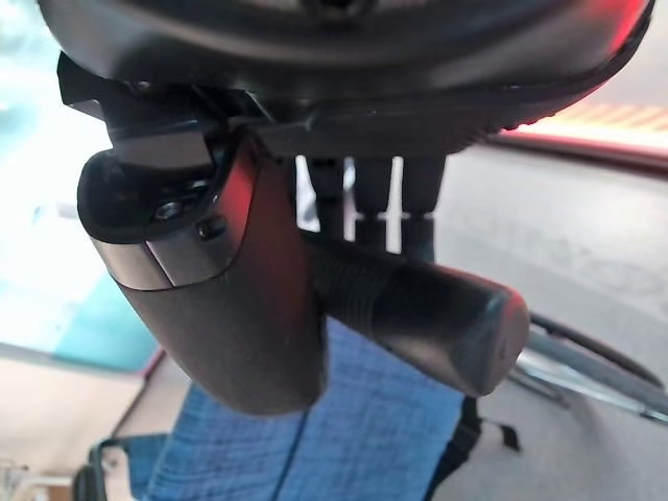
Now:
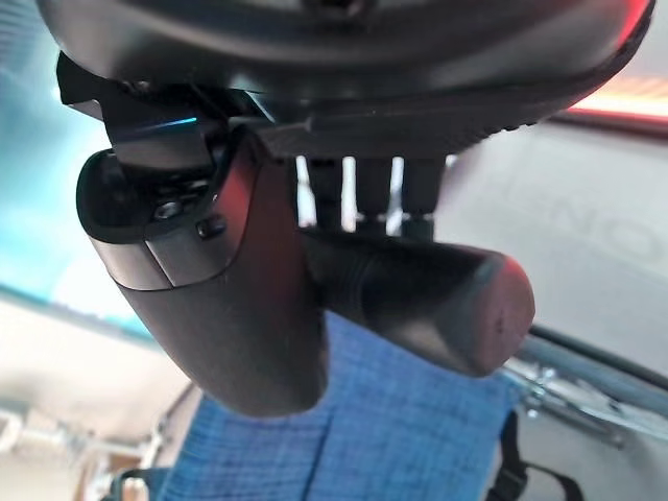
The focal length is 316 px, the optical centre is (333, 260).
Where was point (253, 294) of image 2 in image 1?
on the gripper
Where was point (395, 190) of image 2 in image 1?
hidden
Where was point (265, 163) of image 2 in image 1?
on the gripper
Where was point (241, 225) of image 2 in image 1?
on the gripper
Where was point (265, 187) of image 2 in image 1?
on the gripper
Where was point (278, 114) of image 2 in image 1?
on the gripper
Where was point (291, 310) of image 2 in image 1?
on the gripper
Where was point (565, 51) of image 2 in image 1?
on the gripper
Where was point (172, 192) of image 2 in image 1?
on the gripper
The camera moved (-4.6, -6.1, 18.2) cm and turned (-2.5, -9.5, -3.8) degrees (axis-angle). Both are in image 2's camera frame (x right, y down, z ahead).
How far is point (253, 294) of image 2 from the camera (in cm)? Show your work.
Match in image 1: it moves with the camera, so can't triangulate
Depth ≈ 6.6 cm
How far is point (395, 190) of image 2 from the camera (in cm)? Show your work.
Match in image 1: hidden, so can't triangulate
Depth ≈ 11.7 cm
